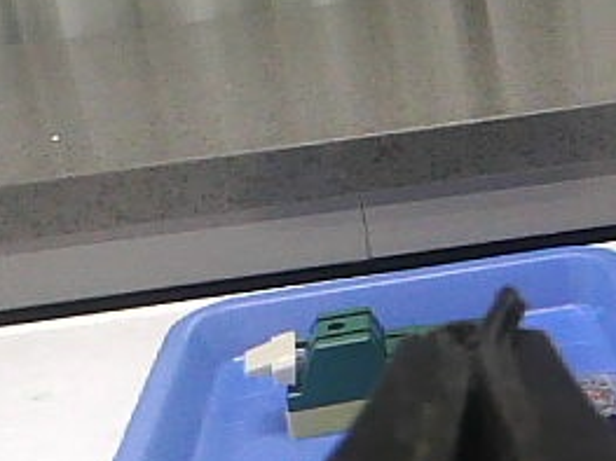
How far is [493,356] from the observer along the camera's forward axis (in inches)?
4.45

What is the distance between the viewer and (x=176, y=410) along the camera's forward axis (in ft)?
1.966

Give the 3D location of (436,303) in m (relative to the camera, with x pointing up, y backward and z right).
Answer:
(-0.042, -0.667, 0.074)

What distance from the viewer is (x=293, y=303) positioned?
674 mm

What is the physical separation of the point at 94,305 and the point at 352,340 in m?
0.295

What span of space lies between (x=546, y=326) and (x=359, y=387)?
0.131 meters

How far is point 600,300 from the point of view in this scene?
0.635 meters

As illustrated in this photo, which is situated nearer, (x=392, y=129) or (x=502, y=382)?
(x=502, y=382)

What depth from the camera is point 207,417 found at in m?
0.618

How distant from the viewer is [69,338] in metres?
0.764

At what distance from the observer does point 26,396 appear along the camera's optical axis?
0.694 metres

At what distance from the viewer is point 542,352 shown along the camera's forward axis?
11.3 cm

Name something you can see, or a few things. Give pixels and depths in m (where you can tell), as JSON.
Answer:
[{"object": "button", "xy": [614, 408]}, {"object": "tray", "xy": [214, 452], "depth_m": 0.584}]

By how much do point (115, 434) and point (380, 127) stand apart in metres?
0.257

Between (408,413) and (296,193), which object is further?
(296,193)

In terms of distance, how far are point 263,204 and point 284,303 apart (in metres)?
0.110

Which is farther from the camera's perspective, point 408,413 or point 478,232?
point 478,232

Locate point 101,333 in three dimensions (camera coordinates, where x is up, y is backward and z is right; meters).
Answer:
(-0.064, -0.762, -0.128)
